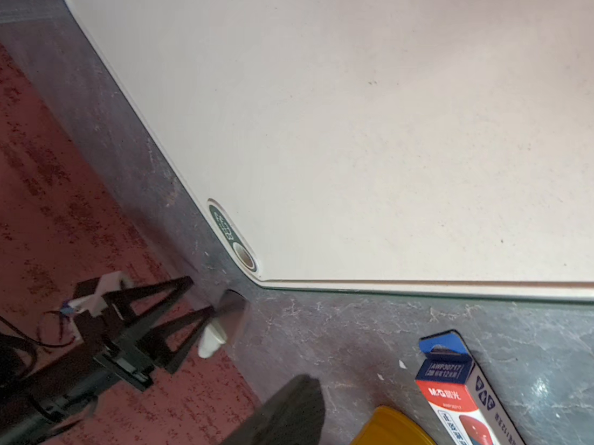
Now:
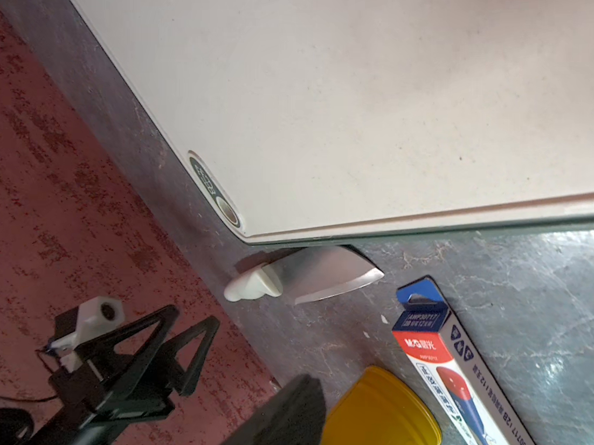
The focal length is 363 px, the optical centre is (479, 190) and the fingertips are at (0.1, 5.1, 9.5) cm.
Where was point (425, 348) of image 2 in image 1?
[449, 397]
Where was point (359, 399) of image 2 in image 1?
[371, 440]
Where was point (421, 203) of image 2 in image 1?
[457, 272]
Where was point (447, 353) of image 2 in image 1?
[471, 403]
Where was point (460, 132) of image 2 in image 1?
[503, 221]
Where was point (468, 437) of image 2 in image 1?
out of view
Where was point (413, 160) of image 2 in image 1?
[454, 237]
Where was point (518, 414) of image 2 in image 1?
out of view
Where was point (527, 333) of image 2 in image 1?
[549, 386]
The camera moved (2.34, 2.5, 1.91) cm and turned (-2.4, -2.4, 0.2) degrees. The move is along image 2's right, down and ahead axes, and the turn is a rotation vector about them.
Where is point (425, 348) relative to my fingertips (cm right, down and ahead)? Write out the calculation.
Match in image 1: (449, 397)
Lens distortion: small
With the camera's turn undone = (449, 397) rotated by (2.4, 2.4, -0.2) degrees = (465, 377)
Parallax in x = 465 - 425 = 40 px
Pixels from centre = 465 - 479 = -14 px
Depth = (focal length * move right - pixels from centre * move ahead) / parallax = (363 * 2.34 - (-14) * 1.91) / 40 = (849.42 - (-26.74)) / 40 = 876.16 / 40 = 21.9 cm
Right of the camera: about -3.3 cm
Down from the camera: about 8.9 cm
From the fingertips = (right, down, depth) - fingertips = (-3.3, 8.9, 21.9) - (0.1, 5.1, 9.5) = (-3.4, 3.8, 12.4) cm
Is that point where the fingertips would close? no
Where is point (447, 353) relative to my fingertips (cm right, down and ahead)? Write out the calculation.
Match in image 1: (471, 403)
Lens distortion: small
With the camera's turn undone = (471, 403) rotated by (2.4, 2.4, -0.2) degrees = (487, 383)
Parallax in x = 487 - 447 = 40 px
Pixels from centre = 487 - 479 = 8 px
Depth = (focal length * move right - pixels from centre * move ahead) / parallax = (363 * 2.34 - 8 * 1.91) / 40 = (849.42 - 15.28) / 40 = 834.14 / 40 = 20.9 cm
Right of the camera: about -1.9 cm
Down from the camera: about 8.7 cm
From the fingertips = (right, down, depth) - fingertips = (-1.9, 8.7, 20.9) - (0.1, 5.1, 9.5) = (-2.0, 3.6, 11.4) cm
Is that point where the fingertips would close? no
